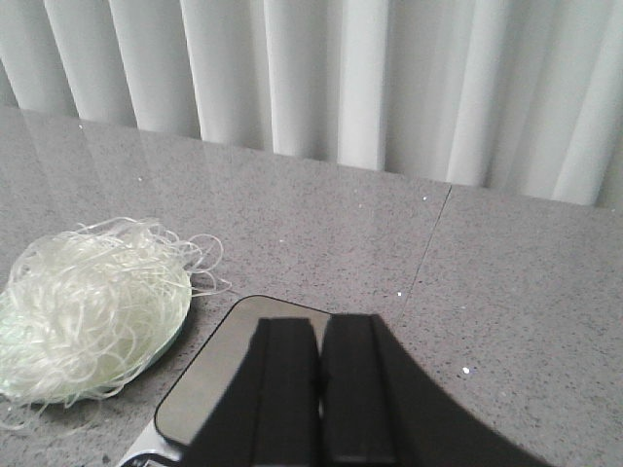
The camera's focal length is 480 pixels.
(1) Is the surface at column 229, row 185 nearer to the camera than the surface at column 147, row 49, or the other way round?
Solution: surface at column 229, row 185
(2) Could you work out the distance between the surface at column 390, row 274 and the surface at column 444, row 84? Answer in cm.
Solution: 27.7
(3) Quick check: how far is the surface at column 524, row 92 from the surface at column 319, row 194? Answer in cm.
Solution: 28.0
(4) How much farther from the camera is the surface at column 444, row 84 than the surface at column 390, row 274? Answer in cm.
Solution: 12.5
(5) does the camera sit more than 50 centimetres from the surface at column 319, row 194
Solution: Yes.
